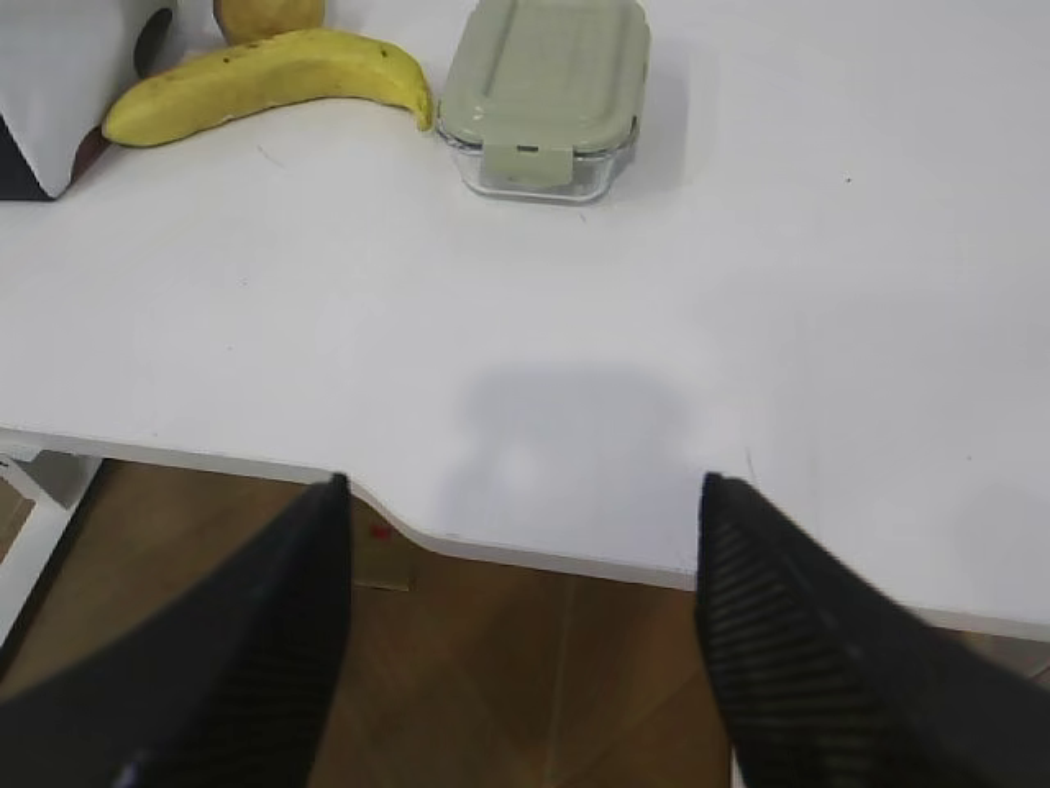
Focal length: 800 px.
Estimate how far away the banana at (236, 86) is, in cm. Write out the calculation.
True size: about 17.1 cm
Opposite edges: (126, 93), (424, 76)
Apparent size = sqrt((424 - 126)^2 + (93 - 76)^2) = 298 px
Distance from the camera = focal length * true size / apparent size = 800 * 17.1 / 298 = 45.9 cm
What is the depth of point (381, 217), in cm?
45.4
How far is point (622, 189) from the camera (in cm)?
46.4
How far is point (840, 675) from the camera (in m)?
0.07
